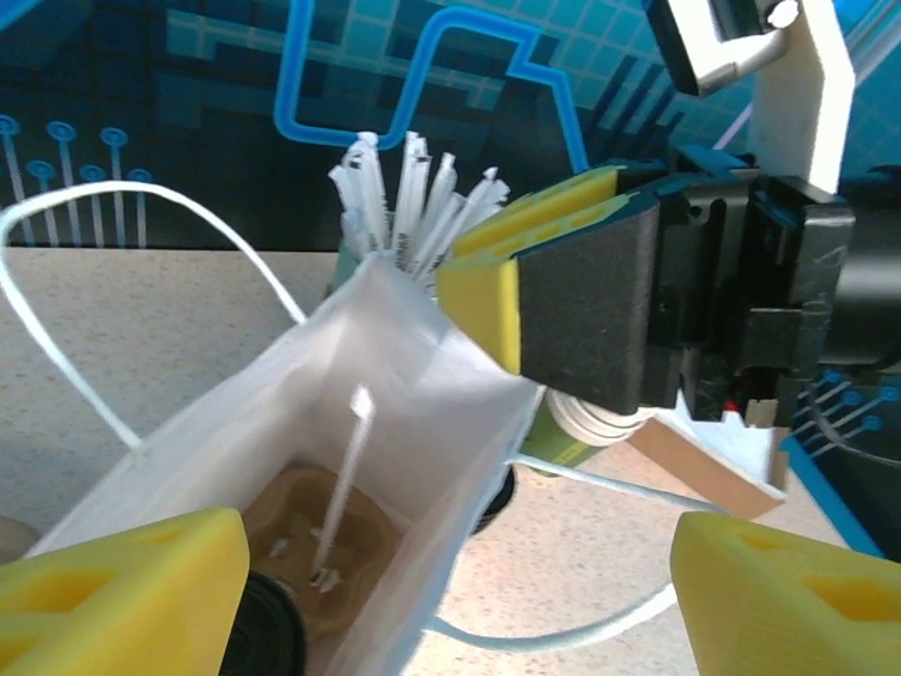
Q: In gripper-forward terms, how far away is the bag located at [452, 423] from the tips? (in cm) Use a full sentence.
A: The gripper's remaining advance to be level with the bag located at [452, 423] is 18.4 centimetres.
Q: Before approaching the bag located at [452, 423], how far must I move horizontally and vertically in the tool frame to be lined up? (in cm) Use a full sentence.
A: It's 0.3 centimetres left and 10.9 centimetres down in the gripper's frame.
